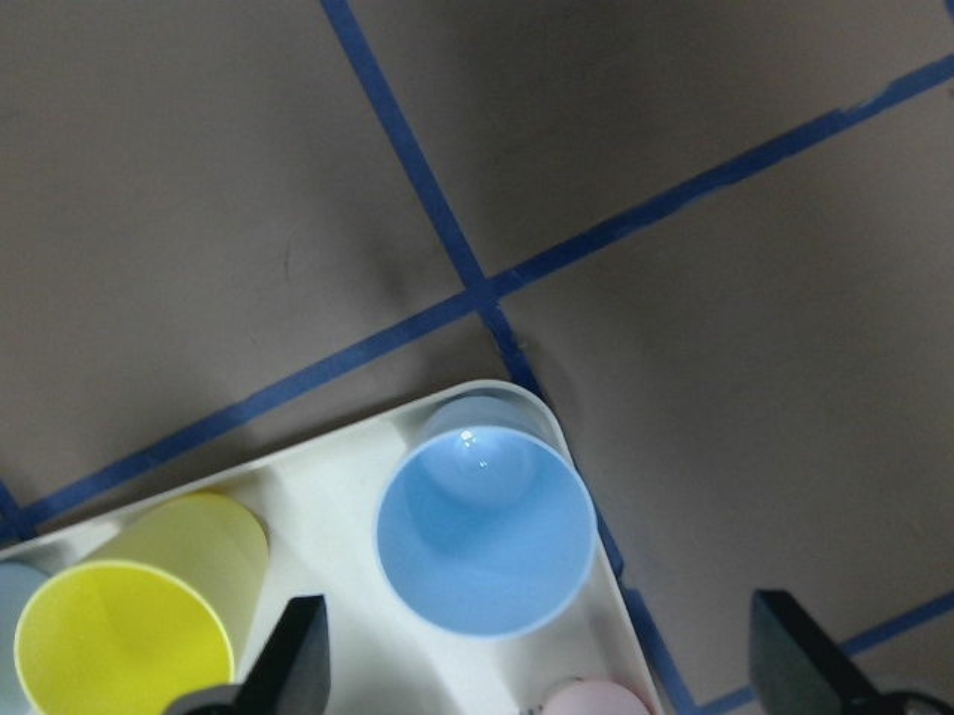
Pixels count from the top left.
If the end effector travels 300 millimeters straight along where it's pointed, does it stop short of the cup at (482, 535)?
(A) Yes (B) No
(B)
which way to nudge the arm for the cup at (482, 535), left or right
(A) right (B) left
(B)
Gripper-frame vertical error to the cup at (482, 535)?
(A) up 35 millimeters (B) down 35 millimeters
(B)
